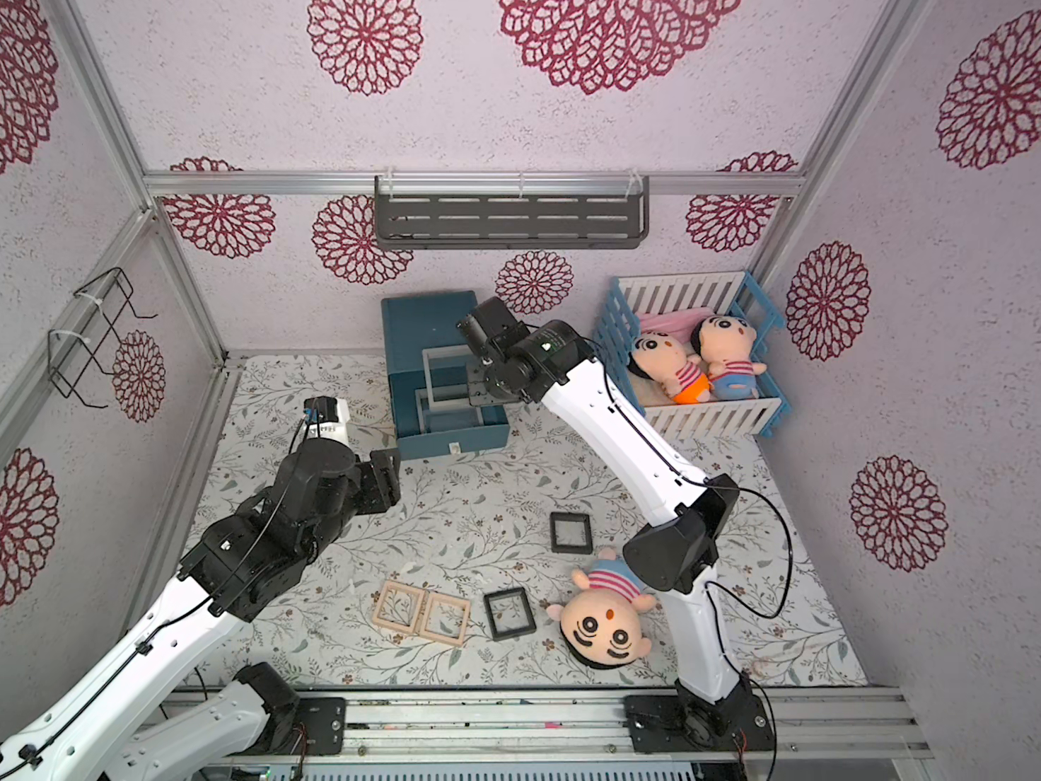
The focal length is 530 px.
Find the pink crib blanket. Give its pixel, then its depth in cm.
(684, 322), 114.0 cm
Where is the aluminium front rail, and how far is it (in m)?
(386, 729), 0.766 m
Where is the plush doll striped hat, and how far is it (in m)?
(598, 622), 0.764 m
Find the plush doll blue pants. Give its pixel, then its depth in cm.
(725, 342), 103.9 cm
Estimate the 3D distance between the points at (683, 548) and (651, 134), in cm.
73.9
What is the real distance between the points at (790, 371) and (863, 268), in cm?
23.9
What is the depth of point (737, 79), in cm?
84.4
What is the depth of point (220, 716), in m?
0.591
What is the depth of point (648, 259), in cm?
111.2
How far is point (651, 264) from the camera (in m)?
1.117
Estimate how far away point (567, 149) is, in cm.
92.8
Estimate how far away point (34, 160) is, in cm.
72.0
